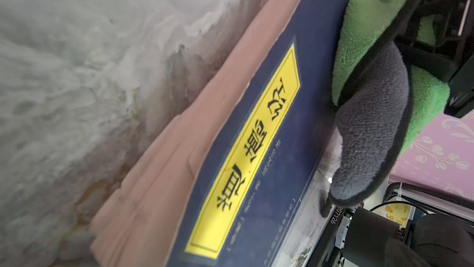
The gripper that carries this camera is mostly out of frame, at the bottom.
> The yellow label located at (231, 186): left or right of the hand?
Left.
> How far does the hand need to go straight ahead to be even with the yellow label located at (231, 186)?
18 mm.
